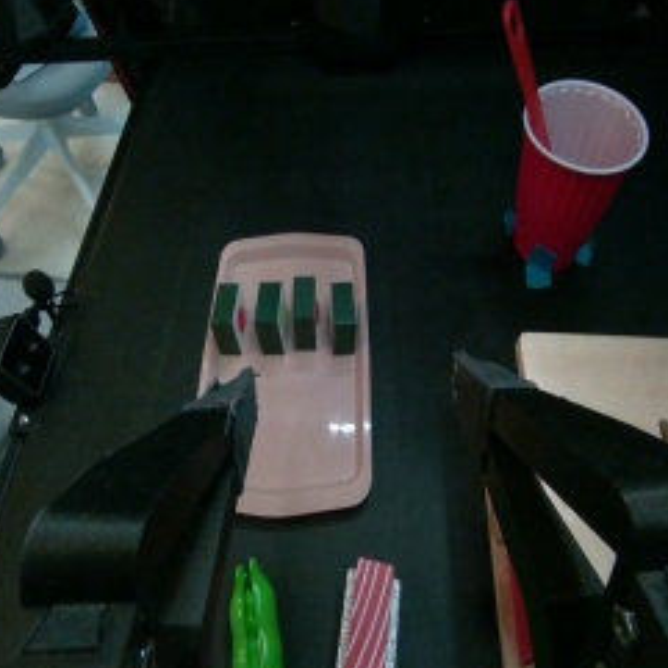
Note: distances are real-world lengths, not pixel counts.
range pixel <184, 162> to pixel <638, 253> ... 21.2 inches
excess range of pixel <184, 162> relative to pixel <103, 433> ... 7.2 inches
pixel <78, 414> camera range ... 15.4 inches
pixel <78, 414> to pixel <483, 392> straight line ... 15.1 inches
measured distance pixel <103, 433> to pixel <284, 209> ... 10.2 inches
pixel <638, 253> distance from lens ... 17.8 inches
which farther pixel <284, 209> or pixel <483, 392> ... pixel <284, 209>
